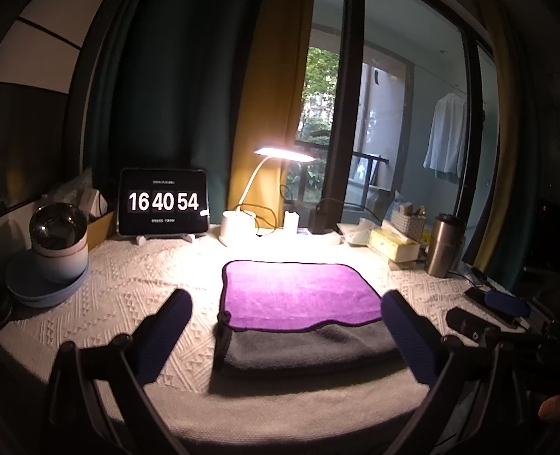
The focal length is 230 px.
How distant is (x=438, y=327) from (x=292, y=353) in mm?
285

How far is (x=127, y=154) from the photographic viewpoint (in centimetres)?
52.8

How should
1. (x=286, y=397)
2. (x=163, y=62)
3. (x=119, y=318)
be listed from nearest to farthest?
(x=286, y=397)
(x=119, y=318)
(x=163, y=62)

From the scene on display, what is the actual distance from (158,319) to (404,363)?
1.048 ft

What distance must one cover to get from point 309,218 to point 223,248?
0.929ft

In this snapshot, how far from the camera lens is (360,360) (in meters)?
0.24

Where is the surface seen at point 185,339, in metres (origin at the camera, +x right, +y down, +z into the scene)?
(-0.126, 0.148, 0.257)

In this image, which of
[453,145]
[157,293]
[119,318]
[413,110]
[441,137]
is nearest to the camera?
[119,318]

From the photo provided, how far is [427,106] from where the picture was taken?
1843 millimetres

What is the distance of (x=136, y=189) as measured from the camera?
0.50 meters

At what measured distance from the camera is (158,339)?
7.6cm

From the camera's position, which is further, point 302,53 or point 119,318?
point 302,53

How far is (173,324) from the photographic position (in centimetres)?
8.9

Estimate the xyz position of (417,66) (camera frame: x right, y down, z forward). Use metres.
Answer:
(1.600, -1.902, 1.792)

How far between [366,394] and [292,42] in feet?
2.49

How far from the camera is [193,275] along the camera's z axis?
40.9 cm

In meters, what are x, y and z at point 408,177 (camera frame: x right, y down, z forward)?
(1.476, -0.577, 2.267)

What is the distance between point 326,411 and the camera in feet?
0.59

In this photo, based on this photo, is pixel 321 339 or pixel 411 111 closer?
pixel 321 339

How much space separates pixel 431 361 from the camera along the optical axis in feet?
0.20

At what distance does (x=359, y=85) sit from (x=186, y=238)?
2.552ft

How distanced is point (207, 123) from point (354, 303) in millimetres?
566

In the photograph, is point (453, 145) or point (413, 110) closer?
point (453, 145)
